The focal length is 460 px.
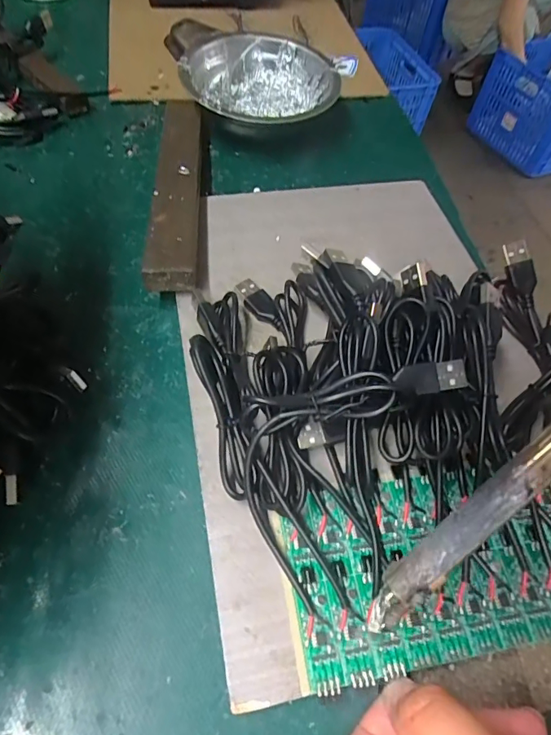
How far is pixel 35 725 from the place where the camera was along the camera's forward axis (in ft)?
0.557

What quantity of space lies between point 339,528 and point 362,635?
43mm

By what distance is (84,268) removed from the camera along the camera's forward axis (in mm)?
291

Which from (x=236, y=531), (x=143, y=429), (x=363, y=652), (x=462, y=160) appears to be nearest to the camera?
(x=363, y=652)

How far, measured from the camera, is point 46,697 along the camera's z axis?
175mm

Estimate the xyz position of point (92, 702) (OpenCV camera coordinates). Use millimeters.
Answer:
(-70, 129, 175)

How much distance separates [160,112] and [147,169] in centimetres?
6.9

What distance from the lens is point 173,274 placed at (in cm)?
26.0

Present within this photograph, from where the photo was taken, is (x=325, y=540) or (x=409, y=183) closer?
(x=325, y=540)

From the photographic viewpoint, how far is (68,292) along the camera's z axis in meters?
0.279

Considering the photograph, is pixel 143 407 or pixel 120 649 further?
pixel 143 407

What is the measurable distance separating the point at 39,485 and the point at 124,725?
107 millimetres

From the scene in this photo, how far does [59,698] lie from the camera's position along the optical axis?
0.175 metres

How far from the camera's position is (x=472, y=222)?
137.5cm

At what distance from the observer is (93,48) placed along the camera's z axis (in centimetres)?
43.0

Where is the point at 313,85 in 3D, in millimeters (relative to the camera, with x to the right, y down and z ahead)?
(31, -228, 369)

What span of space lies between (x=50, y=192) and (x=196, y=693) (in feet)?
1.041

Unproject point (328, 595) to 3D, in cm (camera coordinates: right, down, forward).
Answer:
(2.3, 9.7, 19.3)

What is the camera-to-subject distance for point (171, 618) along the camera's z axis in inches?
7.62

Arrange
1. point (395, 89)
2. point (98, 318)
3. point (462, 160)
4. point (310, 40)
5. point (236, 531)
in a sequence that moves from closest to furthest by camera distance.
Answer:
point (236, 531)
point (98, 318)
point (310, 40)
point (395, 89)
point (462, 160)

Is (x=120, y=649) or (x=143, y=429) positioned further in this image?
(x=143, y=429)

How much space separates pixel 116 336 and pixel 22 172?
166 millimetres

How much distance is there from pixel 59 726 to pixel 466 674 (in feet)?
0.531
